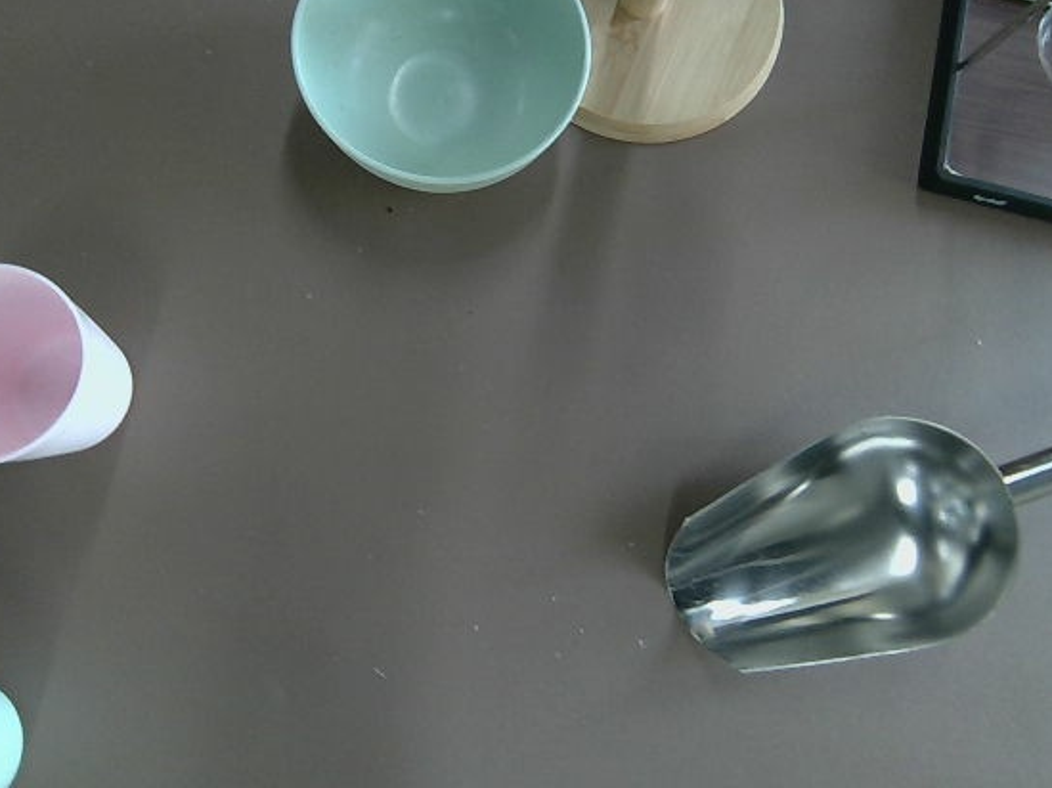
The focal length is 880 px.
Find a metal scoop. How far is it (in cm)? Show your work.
Pixel: (869, 544)
Opposite edges: (873, 420), (906, 649)
Size in pixels = sqrt((906 - 873)^2 + (649 - 420)^2) = 231 px
True size: about 9.9 cm
Depth = focal length * true size / size in pixels = 880 * 9.9 / 231 = 37.7 cm
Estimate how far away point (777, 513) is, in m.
0.389
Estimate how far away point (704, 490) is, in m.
0.419
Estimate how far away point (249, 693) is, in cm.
38.9
